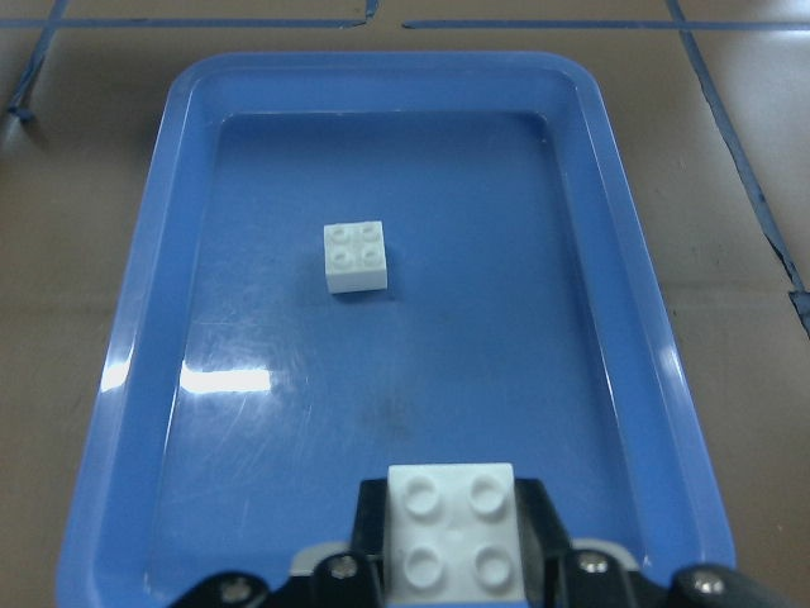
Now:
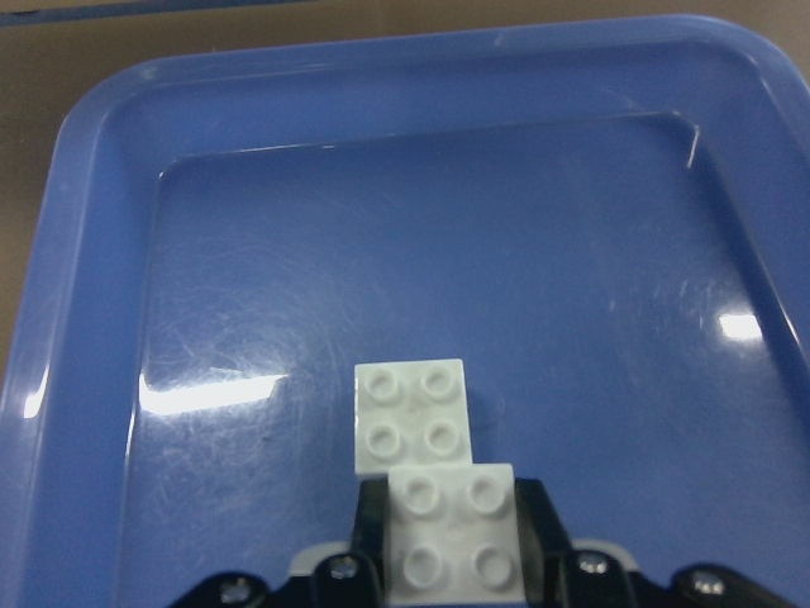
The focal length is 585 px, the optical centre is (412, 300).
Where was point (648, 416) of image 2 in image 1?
[483, 264]
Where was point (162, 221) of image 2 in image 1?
[223, 147]
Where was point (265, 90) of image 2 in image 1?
[290, 76]
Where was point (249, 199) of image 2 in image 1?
[275, 139]
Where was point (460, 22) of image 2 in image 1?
[416, 47]
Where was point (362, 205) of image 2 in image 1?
[341, 148]
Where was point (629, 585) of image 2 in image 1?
on the gripper
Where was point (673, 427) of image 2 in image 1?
[496, 270]
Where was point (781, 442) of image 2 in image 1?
[552, 282]
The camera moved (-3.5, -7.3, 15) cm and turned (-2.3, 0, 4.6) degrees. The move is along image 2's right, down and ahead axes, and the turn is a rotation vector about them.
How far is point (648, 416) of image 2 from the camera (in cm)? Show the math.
In image 1: (483, 264)
Lens distortion: small
Without the rotation = (483, 264) rotated by (2.3, 0, -4.6) degrees = (479, 235)
Parallax in y = 235 - 416 = -181 px
Pixels from centre = 235 - 300 = -65 px
Depth = (focal length × move down - pixels from centre × move ahead) / parallax = (585 × (-7.3) - (-65) × 15) / (-181) = (-4270.5 - (-975)) / (-181) = -3295.5 / (-181) = 18.2 cm
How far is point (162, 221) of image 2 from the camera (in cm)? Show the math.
In image 1: (223, 147)
Lens distortion: small
Without the rotation = (223, 147) rotated by (2.3, 0, -4.6) degrees = (208, 138)
Parallax in y = 138 - 221 = -83 px
Pixels from centre = 138 - 300 = -162 px
Depth = (focal length × move down - pixels from centre × move ahead) / parallax = (585 × (-7.3) - (-162) × 15) / (-83) = (-4270.5 - (-2430)) / (-83) = -1840.5 / (-83) = 22.2 cm
